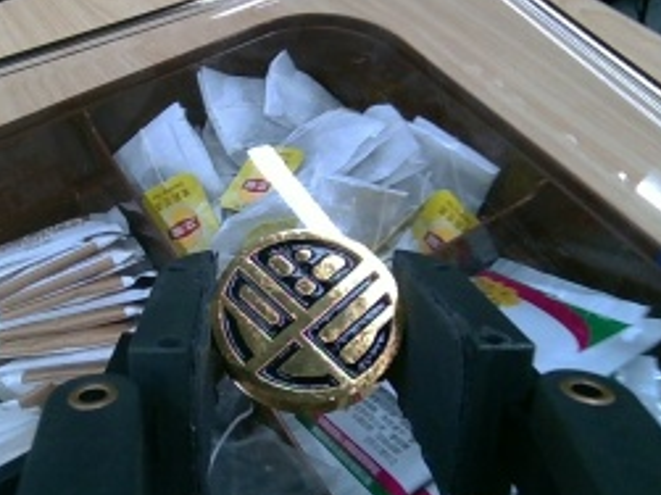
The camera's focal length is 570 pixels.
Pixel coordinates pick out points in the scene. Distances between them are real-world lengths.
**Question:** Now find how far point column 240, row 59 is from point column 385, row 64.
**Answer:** 2.4 inches.

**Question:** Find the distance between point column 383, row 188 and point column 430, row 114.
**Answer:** 1.9 inches.

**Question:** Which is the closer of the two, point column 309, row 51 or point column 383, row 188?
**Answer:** Point column 383, row 188.

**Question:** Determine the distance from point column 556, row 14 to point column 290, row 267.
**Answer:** 13.5 inches.

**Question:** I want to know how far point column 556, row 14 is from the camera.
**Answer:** 14.6 inches.

